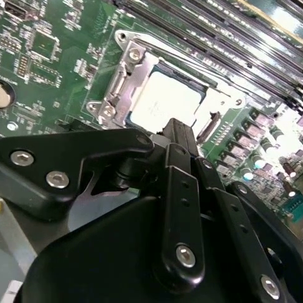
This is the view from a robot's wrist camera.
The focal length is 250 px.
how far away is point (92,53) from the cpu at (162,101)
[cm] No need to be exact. Approximately 6 centimeters
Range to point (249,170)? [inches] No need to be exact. Approximately 8 inches
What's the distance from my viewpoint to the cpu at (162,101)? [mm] Approximately 178 millimeters
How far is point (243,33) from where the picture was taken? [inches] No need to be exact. Approximately 6 inches
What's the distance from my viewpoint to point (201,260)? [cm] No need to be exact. Approximately 6 centimeters
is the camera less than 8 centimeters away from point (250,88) No
